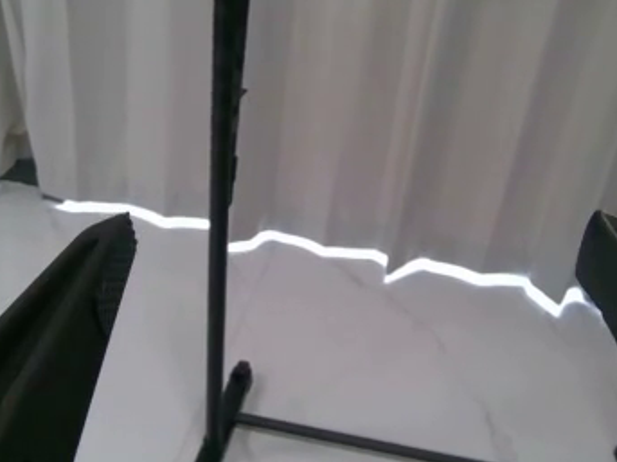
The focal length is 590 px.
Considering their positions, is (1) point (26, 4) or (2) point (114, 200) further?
(2) point (114, 200)

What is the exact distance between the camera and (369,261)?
1.529 metres

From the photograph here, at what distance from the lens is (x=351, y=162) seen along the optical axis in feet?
4.866

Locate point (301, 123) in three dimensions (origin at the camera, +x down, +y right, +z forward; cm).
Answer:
(-26.7, -1.7, 146.9)

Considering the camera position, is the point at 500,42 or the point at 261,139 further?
the point at 261,139

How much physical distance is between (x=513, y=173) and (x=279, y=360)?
0.732 meters

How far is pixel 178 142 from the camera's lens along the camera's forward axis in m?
1.533

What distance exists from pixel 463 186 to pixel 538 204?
7.64 inches

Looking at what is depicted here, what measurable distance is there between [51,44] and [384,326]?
1.035 metres

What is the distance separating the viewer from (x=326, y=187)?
1.531 metres

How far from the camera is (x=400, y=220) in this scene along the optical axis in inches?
58.47

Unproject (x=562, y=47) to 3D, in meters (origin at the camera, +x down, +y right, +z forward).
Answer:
(-0.400, 0.553, 1.284)

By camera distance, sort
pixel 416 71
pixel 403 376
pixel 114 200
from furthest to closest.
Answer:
pixel 114 200 > pixel 416 71 > pixel 403 376

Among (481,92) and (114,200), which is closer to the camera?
(481,92)

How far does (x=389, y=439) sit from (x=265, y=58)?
89.2cm

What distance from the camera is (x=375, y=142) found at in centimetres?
145.6

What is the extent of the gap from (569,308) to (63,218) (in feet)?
4.285

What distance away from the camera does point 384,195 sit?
4.963ft

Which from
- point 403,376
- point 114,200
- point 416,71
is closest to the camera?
point 403,376

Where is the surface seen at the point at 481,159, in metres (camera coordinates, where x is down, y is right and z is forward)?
(-0.174, 0.420, 1.433)

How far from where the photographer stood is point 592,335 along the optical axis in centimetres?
137.2

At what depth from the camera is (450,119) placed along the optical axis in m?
1.401

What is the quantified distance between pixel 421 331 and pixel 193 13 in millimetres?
898
